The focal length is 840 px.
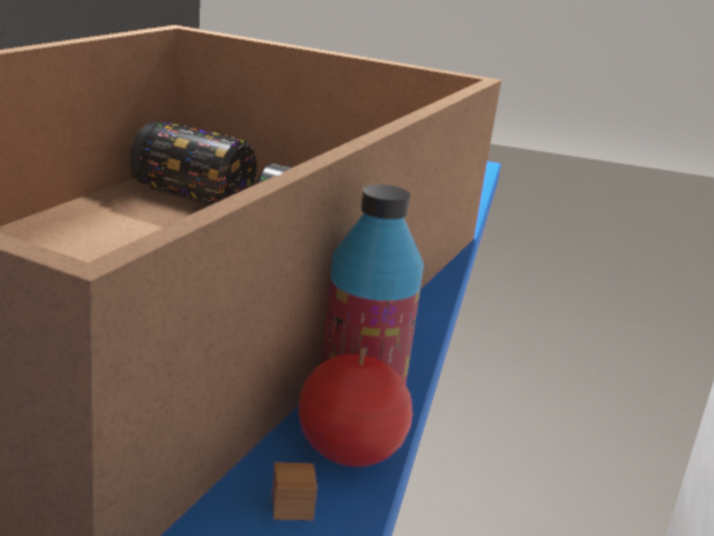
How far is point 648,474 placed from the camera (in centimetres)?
219.6

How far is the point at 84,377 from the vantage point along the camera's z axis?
35.6 cm

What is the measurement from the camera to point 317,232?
0.53 metres

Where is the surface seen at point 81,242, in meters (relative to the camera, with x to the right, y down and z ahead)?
(-0.262, -0.024, 0.781)

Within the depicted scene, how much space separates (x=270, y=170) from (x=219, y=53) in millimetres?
176

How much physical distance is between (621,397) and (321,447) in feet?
7.17

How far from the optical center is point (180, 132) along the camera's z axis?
2.926 feet

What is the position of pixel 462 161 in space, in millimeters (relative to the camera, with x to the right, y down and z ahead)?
(97, -100, 793)

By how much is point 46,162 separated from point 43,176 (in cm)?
1.4

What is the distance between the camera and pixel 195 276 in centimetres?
40.9

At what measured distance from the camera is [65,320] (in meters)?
0.35

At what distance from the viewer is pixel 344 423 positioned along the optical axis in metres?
0.49

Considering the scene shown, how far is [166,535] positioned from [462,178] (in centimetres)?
47.1

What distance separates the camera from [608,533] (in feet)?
6.45
